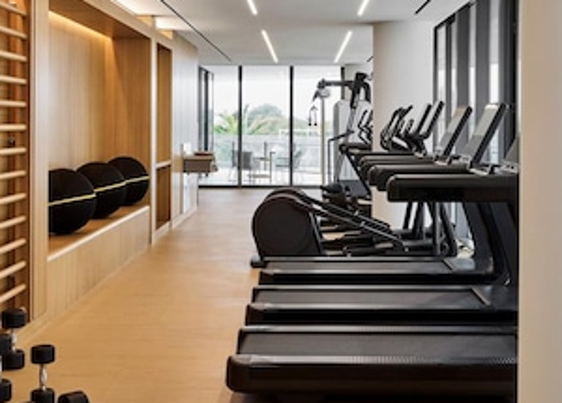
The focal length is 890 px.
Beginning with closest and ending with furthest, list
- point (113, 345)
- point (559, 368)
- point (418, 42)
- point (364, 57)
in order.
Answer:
point (559, 368), point (113, 345), point (418, 42), point (364, 57)

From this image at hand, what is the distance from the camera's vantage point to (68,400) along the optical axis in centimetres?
398

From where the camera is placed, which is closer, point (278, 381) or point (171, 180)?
point (278, 381)

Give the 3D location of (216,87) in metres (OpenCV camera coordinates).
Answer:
(-1.41, -2.49, 19.31)

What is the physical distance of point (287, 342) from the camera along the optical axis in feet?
16.0

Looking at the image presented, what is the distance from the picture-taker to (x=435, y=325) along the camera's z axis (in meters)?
5.25

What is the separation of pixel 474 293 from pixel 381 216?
5.15 metres

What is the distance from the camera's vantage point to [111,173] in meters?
8.56

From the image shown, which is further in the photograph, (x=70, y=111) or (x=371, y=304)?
(x=70, y=111)

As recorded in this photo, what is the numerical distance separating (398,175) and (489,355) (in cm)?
102

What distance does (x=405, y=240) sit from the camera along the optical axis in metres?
8.81

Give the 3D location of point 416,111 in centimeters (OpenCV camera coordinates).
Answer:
(163, -109, 1088)

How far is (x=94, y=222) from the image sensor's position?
8298mm

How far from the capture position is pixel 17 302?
5.56m

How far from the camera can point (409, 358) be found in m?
4.44

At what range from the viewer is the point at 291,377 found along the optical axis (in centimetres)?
431

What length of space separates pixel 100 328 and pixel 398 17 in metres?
5.68

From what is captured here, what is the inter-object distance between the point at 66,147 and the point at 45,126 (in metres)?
2.42

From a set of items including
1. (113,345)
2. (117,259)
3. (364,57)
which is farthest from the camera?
(364,57)

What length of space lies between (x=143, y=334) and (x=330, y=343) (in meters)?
1.50

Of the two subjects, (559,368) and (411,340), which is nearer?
(559,368)

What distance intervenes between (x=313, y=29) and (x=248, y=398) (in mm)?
7426

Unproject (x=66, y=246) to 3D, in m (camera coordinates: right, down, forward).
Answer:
(-1.61, 0.34, 6.62)
